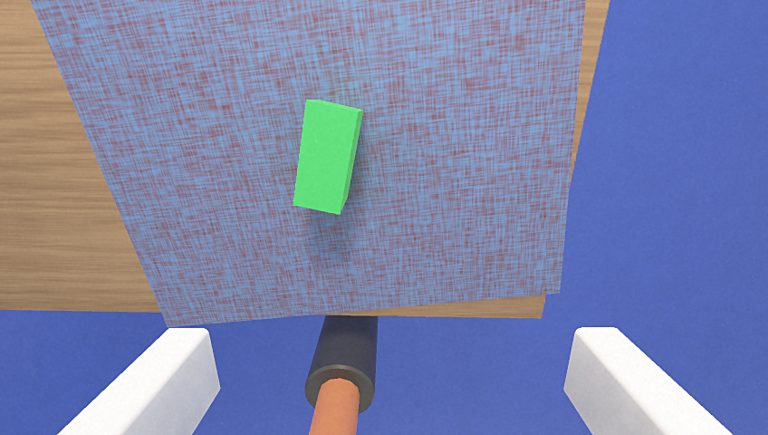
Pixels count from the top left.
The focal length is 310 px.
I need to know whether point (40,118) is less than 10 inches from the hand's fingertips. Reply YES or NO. NO
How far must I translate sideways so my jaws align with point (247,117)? left: 5.4 inches
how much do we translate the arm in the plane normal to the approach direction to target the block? left: 2.0 inches, then up: 1.2 inches
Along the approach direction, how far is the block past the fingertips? 7.7 inches
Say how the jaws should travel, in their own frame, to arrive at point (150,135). left: 9.3 inches, then up: 1.8 inches, then forward: 9.9 inches
